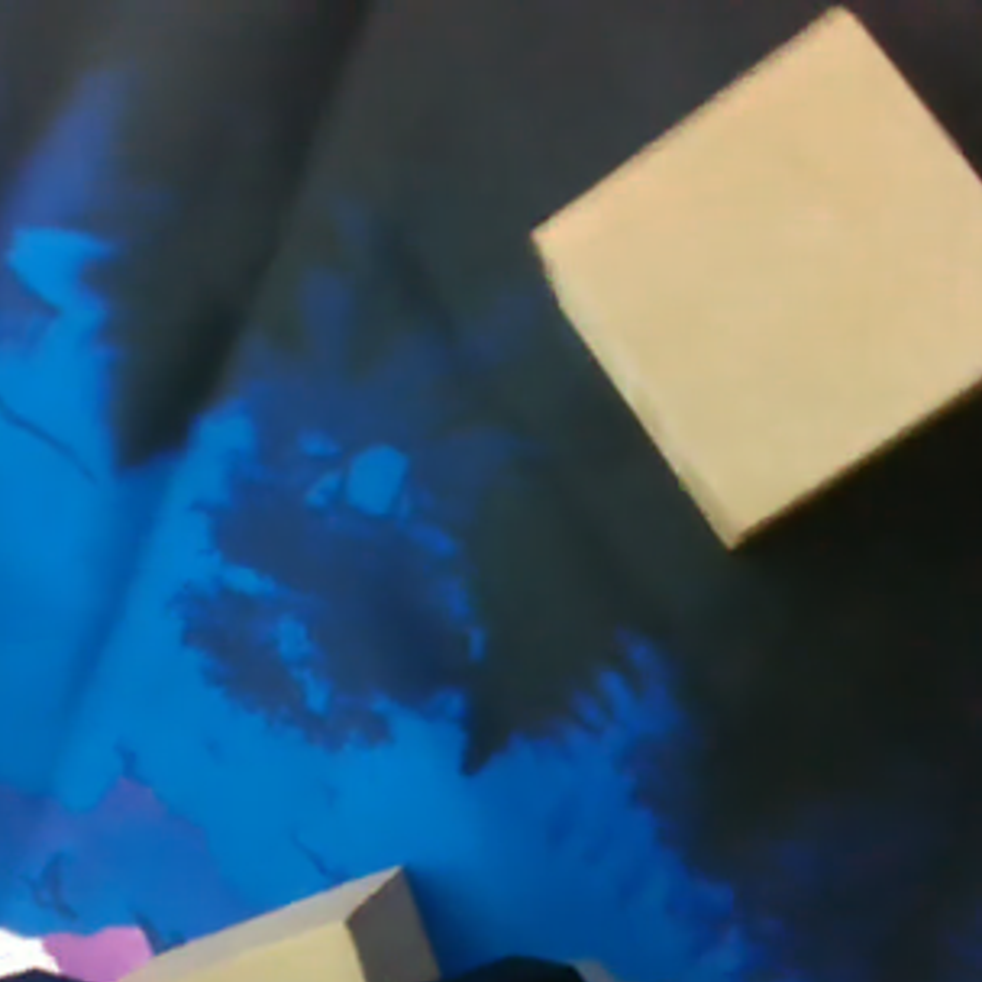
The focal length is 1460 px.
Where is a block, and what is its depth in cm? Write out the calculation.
Position in the image: (802, 279)
Endpoints: (679, 124), (905, 430)
Apparent size = sqrt((905 - 679)^2 + (430 - 124)^2) = 380 px
Actual size ≈ 6.0 cm
Depth = focal length * actual size / apparent size = 1460 * 6.0 / 380 = 23.1 cm
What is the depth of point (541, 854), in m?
0.292
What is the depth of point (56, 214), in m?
0.324
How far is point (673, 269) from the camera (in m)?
0.232
